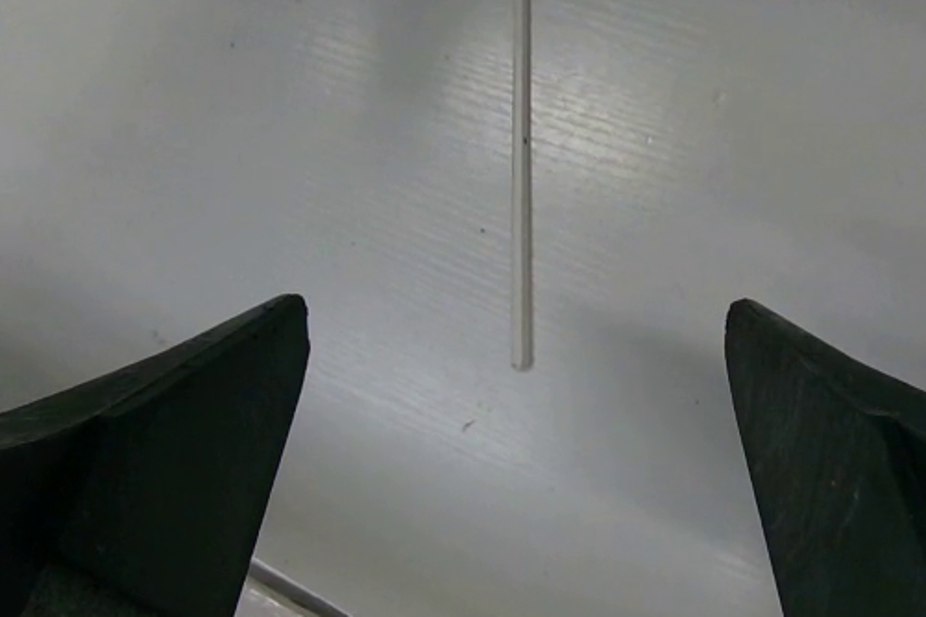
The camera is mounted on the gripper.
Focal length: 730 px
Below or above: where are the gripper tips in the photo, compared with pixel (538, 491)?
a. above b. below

a

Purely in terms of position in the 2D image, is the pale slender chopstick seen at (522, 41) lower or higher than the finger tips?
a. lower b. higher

b

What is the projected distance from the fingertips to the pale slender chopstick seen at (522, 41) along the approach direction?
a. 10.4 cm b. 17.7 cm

b

